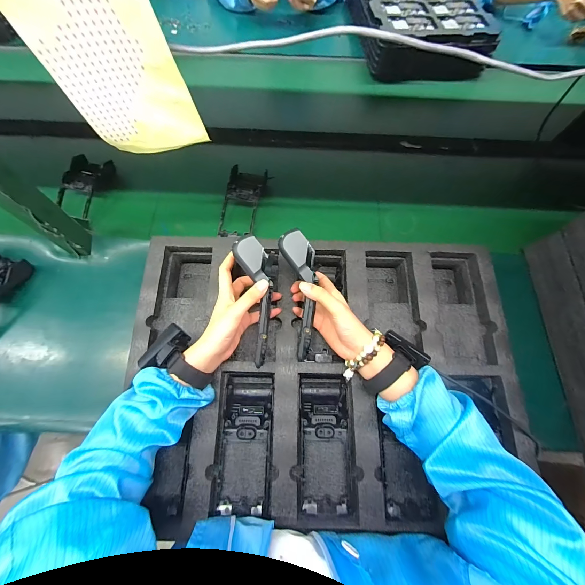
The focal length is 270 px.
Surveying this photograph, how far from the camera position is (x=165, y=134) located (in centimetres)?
33.3

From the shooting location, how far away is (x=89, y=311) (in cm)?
52.4

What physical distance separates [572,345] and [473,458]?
327 millimetres

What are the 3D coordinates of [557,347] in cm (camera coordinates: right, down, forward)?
(48.2, 10.0, 49.2)

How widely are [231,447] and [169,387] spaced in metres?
0.142

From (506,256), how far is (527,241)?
0.144ft

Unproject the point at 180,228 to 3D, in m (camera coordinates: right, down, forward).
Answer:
(-0.244, -0.139, 0.587)

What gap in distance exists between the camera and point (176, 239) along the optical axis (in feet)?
1.583

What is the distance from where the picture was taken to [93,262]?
53.9cm

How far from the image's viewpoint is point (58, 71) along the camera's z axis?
0.258 meters

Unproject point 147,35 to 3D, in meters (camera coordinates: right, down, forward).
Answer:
(-0.127, -0.224, 0.236)

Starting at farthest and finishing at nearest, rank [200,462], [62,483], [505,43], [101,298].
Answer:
1. [505,43]
2. [101,298]
3. [200,462]
4. [62,483]

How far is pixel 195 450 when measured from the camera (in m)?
0.375

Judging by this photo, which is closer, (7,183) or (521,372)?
(7,183)

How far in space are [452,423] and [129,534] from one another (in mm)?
366

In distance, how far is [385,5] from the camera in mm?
764

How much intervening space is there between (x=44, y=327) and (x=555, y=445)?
967 mm

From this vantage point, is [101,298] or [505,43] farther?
[505,43]

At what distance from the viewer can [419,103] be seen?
80.9 centimetres

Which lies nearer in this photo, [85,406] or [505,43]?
[85,406]

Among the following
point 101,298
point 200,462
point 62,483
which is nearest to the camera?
point 62,483

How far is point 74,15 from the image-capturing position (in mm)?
226

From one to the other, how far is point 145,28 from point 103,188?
1.603 feet
